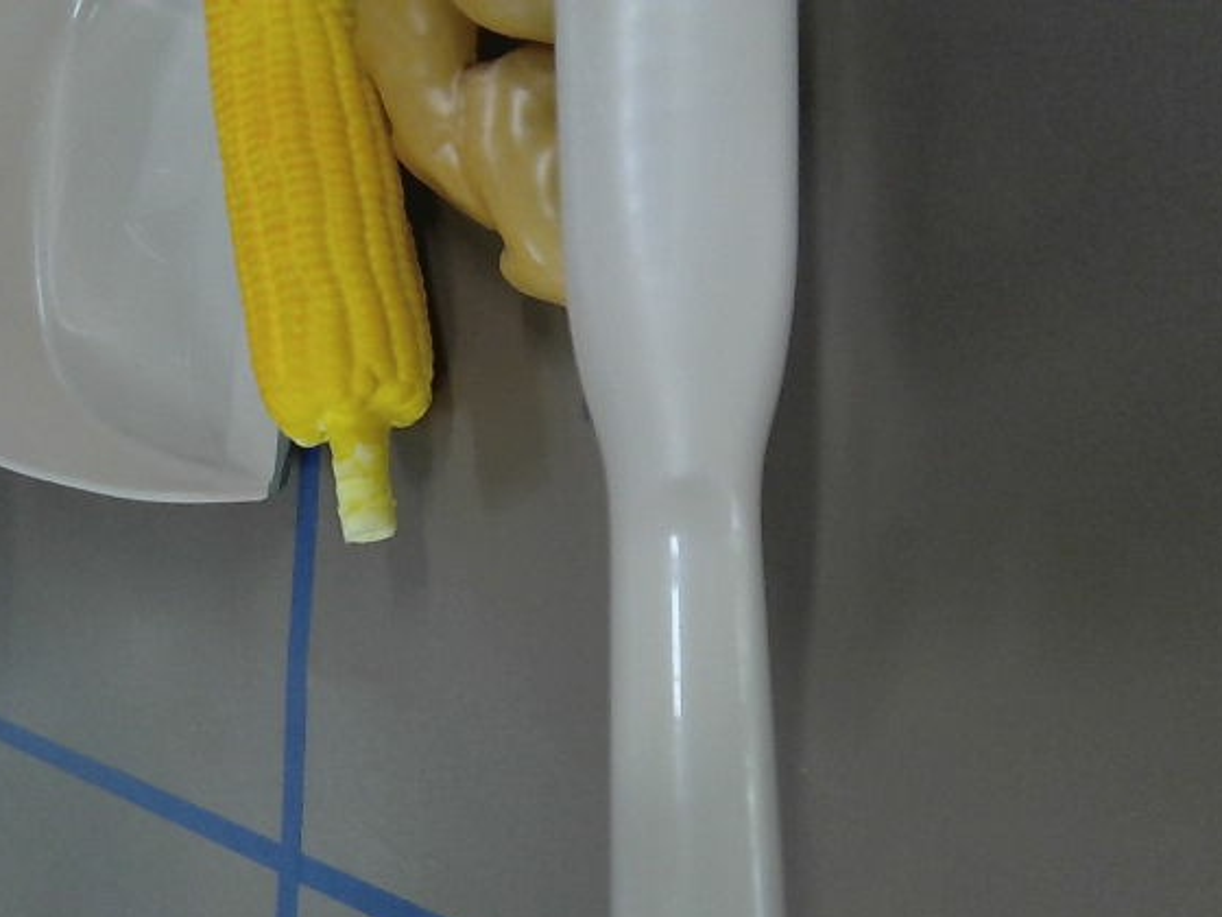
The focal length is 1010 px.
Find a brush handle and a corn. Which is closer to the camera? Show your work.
Brush handle: at (677, 88), depth ≈ 13.7 cm
Corn: at (324, 239), depth ≈ 24.9 cm
Comparison: 13.7 < 24.9
Answer: brush handle
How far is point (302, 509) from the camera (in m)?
0.32
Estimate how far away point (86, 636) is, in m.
0.40
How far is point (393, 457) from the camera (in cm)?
30.0
